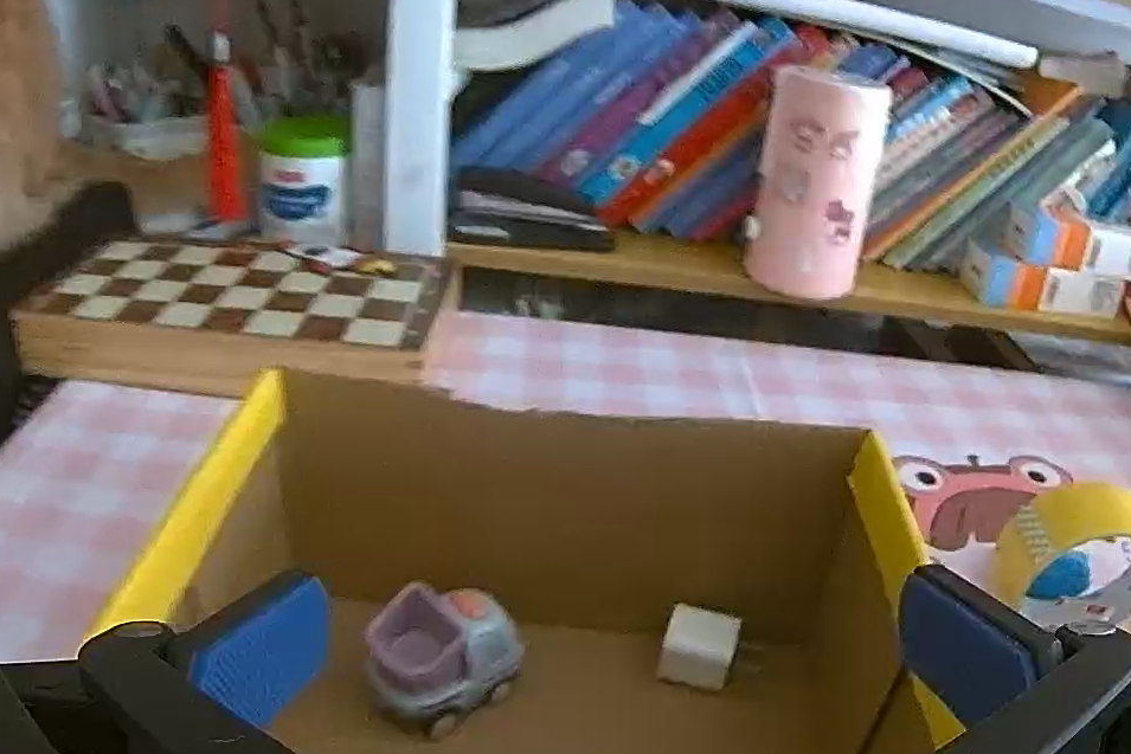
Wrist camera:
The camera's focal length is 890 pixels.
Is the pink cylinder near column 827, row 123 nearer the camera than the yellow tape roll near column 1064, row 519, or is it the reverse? the yellow tape roll
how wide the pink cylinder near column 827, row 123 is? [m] 0.083 m
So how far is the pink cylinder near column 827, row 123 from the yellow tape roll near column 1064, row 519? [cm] 33.4 cm
